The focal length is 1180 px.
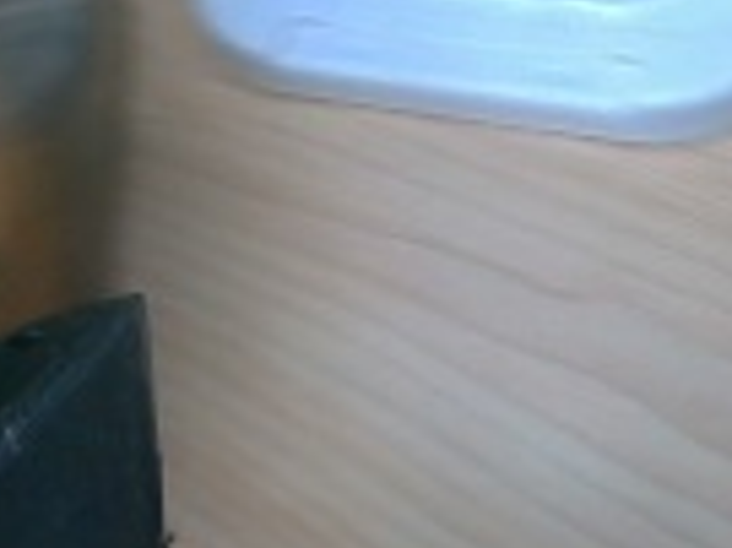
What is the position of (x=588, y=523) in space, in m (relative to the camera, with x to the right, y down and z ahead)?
(0.044, 0.049, 0.225)

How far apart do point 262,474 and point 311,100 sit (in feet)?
0.341

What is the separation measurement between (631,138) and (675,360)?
6.1 centimetres

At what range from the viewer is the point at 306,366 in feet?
0.860

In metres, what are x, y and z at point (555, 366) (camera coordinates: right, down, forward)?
(0.040, 0.020, 0.246)

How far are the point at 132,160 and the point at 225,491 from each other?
3.98 inches

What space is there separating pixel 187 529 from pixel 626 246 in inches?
4.39

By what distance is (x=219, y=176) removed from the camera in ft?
0.986

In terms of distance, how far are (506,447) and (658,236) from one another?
0.060m

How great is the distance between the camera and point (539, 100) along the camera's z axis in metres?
0.278

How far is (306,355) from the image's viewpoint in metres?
0.263

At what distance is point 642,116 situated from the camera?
0.270 meters

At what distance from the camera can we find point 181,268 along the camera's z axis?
286 millimetres

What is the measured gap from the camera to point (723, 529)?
21.7 cm

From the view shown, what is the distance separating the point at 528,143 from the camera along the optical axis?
281 millimetres

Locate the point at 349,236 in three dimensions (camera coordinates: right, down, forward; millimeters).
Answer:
(-3, -9, 279)

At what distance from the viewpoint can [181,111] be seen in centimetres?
31.6

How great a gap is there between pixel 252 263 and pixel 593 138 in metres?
0.086
